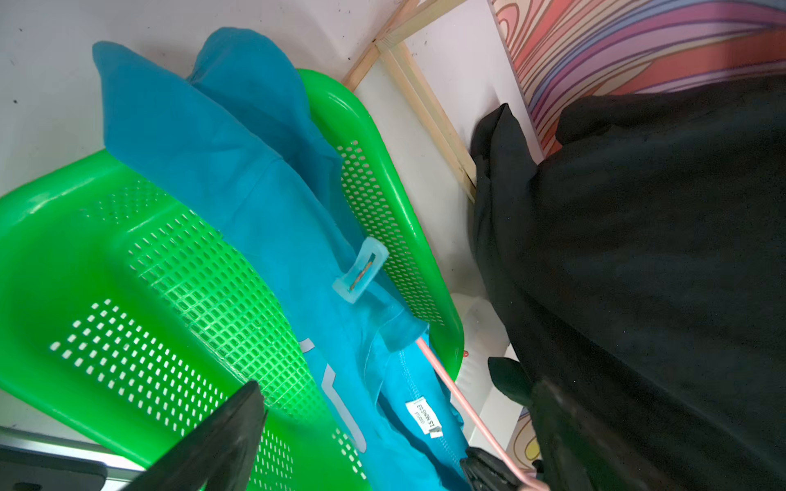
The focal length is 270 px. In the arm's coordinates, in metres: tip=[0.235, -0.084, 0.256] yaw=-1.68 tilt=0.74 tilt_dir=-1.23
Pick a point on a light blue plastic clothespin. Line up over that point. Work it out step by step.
Light blue plastic clothespin: at (361, 276)
Where the gripper would land: (243, 261)
Offset right in the picture: about 0.035 m
Offset up in the picture: about 0.017 m, ignoring height (the point only appears below the landing spot because of the viewpoint)
Picture right, in the arm's axes = (cos(yaw), sin(yaw)) = (cos(-1.68), sin(-1.68)) = (-0.109, -0.994)
Picture up, in the arm's axes = (-sin(yaw), cos(yaw)) = (0.994, -0.109)
Move = offset right * picture right + offset up * picture up = 0.035 * (-0.109, -0.994) + 0.017 * (0.994, -0.109) = (0.013, -0.037) m
Target = tip + move = (0.235, -0.084) + (0.013, -0.037) = (0.248, -0.121) m
Distance to move = sqrt(0.013^2 + (-0.037)^2) = 0.039 m
Lined up already (within 0.02 m)? 0.039 >= 0.02, so no
